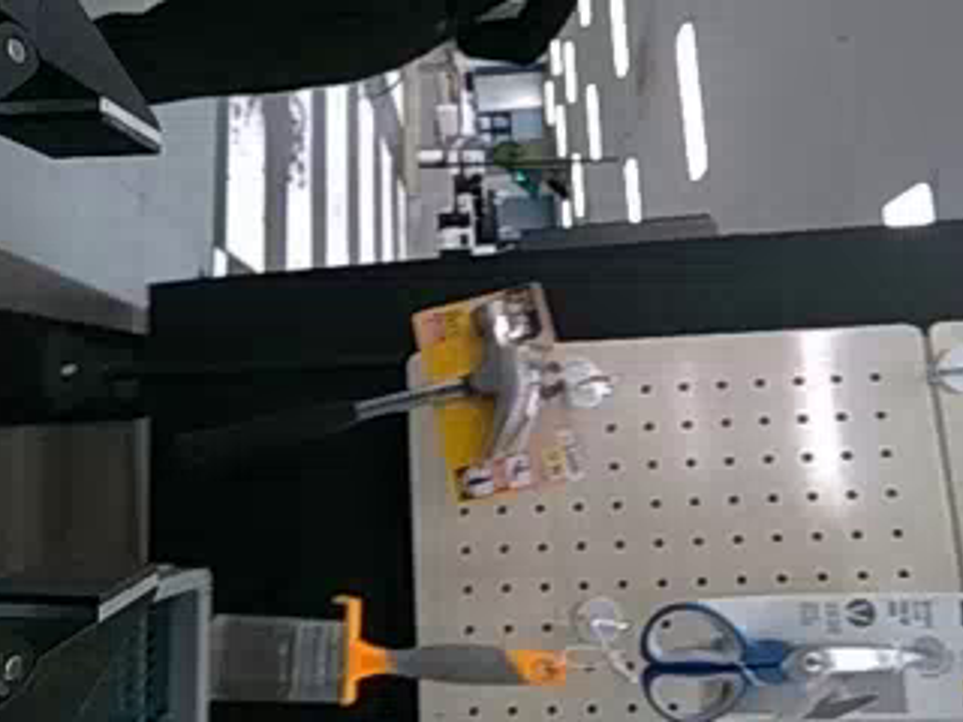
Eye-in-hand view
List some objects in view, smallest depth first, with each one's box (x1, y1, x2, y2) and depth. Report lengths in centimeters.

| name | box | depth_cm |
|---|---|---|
| blue scissors | [641, 602, 924, 722] | 38.7 |
| metal pegboard hook | [566, 596, 638, 683] | 47.8 |
| white pegboard | [409, 328, 957, 719] | 48.8 |
| metal pegboard hook | [542, 358, 617, 409] | 50.4 |

